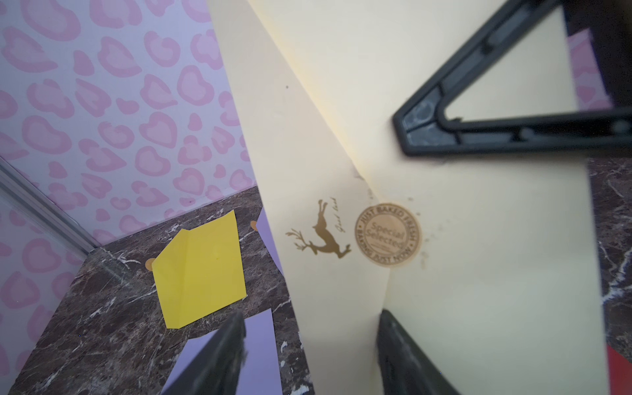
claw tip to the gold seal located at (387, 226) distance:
0.051 m
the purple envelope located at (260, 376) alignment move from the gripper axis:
left 0.061 m / down 0.225 m
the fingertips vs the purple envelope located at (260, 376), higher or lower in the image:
higher
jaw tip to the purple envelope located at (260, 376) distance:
0.250 m
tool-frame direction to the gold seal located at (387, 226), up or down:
up
